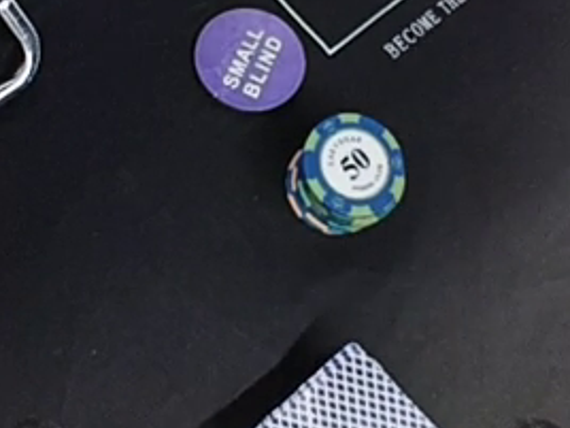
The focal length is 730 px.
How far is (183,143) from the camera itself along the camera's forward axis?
0.284 m

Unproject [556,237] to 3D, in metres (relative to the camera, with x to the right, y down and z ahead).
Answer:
(0.122, 0.013, 0.314)

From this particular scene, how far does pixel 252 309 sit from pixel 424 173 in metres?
0.094

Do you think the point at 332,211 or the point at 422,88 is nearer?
the point at 332,211

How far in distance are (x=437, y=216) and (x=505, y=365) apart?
70 mm

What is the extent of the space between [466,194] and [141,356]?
0.497 feet

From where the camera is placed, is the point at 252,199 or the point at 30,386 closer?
the point at 30,386

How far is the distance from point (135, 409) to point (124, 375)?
13mm

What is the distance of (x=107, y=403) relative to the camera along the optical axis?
25.5 cm

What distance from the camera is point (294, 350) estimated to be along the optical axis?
0.906 feet

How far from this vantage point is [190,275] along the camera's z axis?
27.3 centimetres

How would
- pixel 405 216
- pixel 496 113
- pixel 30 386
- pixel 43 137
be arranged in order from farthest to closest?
pixel 496 113 > pixel 405 216 > pixel 43 137 > pixel 30 386

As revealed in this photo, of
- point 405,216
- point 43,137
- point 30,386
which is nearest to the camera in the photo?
point 30,386

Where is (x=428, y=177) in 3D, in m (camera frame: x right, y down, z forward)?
(0.061, -0.015, 0.306)

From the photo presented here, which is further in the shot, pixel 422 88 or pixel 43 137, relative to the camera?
pixel 422 88

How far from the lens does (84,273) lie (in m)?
0.264

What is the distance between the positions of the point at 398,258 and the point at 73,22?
16.6 centimetres

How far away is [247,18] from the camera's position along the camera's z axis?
0.987 ft

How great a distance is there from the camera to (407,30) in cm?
32.0

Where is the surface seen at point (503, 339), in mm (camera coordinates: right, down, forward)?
(92, 55, 297)

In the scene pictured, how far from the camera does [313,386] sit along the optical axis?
25.2cm

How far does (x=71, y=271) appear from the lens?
26.3cm

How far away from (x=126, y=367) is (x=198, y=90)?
114mm
